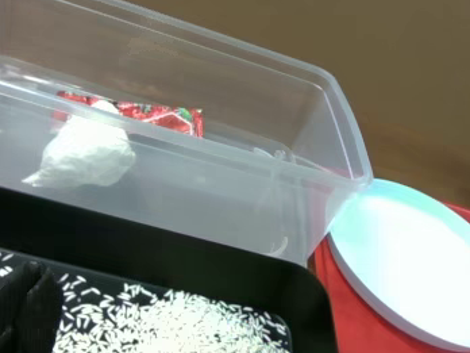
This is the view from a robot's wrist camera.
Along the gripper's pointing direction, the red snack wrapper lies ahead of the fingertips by 32 centimetres.
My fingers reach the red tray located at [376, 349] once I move 7 centimetres to the right, 20 centimetres down and 13 centimetres forward.
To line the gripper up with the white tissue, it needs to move 11 centimetres to the left.
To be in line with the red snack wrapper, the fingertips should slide 8 centimetres to the left.
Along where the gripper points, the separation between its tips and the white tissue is 15 centimetres.
